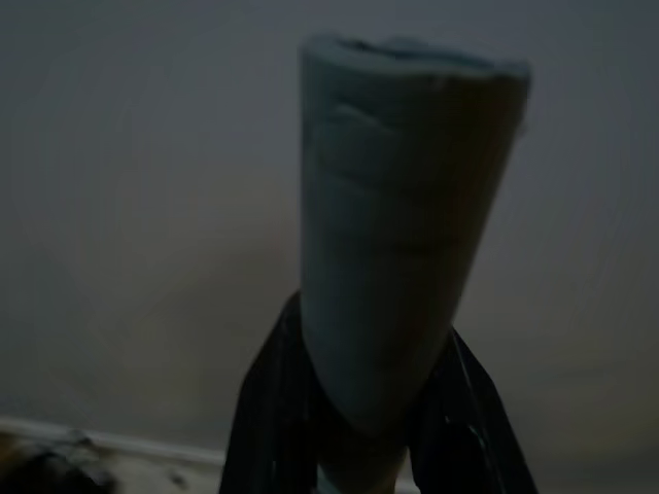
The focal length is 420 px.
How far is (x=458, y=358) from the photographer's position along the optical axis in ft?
0.231

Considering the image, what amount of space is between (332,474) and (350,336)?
3.6 cm

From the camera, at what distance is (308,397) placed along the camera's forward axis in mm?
63

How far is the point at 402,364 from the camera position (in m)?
0.063

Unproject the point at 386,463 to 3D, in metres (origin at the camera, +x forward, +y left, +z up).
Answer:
(0.078, -0.010, -0.041)

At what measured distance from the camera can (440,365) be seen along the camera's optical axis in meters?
0.068

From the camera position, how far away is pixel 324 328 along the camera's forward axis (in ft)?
0.201

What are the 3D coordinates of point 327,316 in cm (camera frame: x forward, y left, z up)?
(6.0, 0.1, -1.0)

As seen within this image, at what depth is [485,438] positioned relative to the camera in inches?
2.36

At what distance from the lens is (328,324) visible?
0.198ft

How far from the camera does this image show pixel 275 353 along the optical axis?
0.069 meters

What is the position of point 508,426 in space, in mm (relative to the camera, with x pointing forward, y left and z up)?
(65, -27, -28)

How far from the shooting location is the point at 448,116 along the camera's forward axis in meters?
0.051
